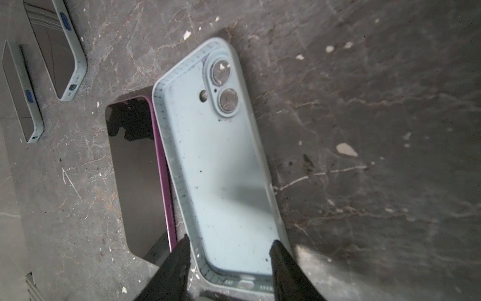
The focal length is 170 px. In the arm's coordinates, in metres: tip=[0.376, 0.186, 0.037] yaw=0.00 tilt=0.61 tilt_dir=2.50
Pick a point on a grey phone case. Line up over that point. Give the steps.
Grey phone case: pixel (35, 118)
Spot straight below the gripper: (245, 225)
Offset right in the picture ~ -0.359 m
Offset up in the picture ~ 0.081 m
Picture right, in the arm's axes = (cos(yaw), sin(yaw)) = (cos(0.00), sin(0.00)) = (1.000, 0.000)
Picture up, in the arm's axes = (-sin(yaw), cos(yaw)) = (0.000, 1.000)
Move = offset right * picture right + offset up * picture up = -0.359 * (1.000, 0.000) + 0.081 * (0.000, 1.000) = (-0.359, 0.081) m
New position = tip + move = (0.376, 0.186) + (-0.359, 0.081) = (0.017, 0.267) m
Distance to move = sqrt((-0.359)**2 + 0.081**2) = 0.368 m
Lined up before the move (within 0.02 m)? 0.368 >= 0.02, so no
